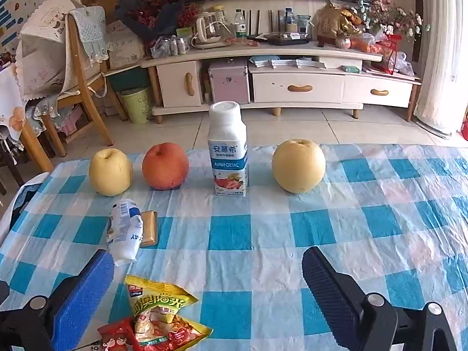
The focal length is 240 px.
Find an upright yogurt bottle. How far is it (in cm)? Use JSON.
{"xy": [228, 156], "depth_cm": 31.4}
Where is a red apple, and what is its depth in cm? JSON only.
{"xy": [166, 166], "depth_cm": 36.0}
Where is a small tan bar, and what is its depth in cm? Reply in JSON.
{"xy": [149, 227], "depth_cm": 32.7}
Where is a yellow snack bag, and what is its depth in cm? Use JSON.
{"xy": [158, 313], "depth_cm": 21.2}
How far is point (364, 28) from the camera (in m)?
1.04
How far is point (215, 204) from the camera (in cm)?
35.5
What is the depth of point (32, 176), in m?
1.36
